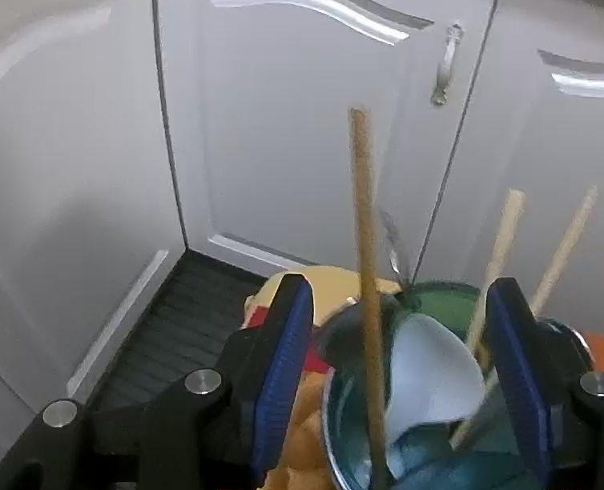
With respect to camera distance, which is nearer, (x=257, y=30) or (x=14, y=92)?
(x=14, y=92)

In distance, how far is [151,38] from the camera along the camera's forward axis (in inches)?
25.68

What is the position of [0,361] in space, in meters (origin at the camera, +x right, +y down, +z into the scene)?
(-0.398, 0.162, 0.546)

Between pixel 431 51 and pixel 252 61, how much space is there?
0.244 m

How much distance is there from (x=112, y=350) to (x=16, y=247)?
332mm

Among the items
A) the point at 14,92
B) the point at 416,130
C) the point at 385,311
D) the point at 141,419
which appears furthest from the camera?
the point at 416,130

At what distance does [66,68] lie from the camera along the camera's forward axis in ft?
1.688

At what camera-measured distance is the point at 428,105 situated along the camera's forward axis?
0.576 m

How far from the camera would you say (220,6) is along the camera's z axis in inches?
23.12

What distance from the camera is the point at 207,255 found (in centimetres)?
99.2

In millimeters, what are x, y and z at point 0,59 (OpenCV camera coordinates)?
(-321, -171, 414)

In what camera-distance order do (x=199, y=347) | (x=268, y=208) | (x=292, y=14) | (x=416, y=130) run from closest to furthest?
(x=292, y=14) → (x=416, y=130) → (x=268, y=208) → (x=199, y=347)

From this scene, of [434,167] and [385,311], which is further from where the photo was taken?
[434,167]

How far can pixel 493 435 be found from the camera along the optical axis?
0.790 ft

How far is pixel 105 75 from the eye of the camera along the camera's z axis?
0.592m

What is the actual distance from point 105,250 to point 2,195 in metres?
0.258

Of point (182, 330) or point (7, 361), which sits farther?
point (182, 330)

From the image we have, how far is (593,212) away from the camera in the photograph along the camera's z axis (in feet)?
1.933

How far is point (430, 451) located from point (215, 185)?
0.666 metres

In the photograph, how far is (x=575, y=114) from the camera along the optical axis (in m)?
0.504

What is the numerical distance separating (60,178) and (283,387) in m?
0.587

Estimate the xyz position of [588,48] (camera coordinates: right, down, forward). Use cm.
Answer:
(31.1, -21.3, 44.4)

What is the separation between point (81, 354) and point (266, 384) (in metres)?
0.761
